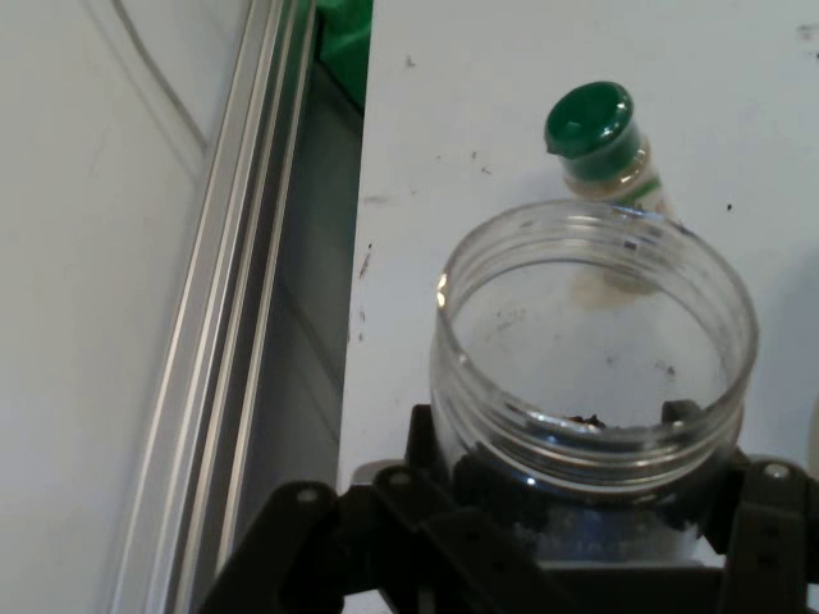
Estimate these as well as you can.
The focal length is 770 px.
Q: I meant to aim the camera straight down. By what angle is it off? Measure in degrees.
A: 47
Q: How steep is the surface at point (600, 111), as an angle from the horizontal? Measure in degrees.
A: 6
